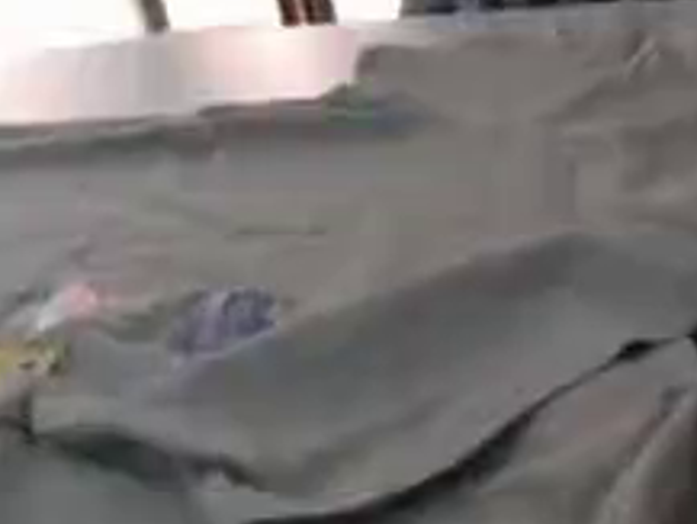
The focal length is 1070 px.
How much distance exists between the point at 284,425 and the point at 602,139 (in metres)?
0.205

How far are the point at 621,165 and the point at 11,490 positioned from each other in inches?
9.90

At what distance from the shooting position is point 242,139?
1.753 feet

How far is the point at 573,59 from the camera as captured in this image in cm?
54.0

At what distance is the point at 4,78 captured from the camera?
0.704 metres

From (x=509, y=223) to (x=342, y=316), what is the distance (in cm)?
8.5

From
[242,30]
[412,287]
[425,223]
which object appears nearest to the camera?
[412,287]

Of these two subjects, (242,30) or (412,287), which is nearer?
(412,287)

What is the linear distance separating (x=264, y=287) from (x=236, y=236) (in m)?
0.053

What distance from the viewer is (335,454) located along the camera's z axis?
12.16 inches

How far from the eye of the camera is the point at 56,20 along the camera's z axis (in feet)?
7.662

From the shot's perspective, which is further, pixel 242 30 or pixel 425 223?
pixel 242 30

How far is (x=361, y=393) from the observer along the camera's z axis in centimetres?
33.0

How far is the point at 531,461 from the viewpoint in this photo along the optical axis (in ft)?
0.933

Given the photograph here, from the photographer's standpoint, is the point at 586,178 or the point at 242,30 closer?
the point at 586,178

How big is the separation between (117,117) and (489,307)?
311 mm

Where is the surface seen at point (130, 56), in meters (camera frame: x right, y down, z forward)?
(-0.124, -0.120, 0.696)

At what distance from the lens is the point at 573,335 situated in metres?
0.330

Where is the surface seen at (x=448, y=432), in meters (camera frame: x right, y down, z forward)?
(0.029, 0.049, 0.305)

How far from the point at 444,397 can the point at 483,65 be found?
0.278 m

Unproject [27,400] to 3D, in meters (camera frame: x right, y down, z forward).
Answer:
(-0.100, 0.045, 0.367)

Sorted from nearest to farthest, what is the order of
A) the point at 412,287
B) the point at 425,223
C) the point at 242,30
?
the point at 412,287, the point at 425,223, the point at 242,30

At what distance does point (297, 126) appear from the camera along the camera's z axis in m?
0.528
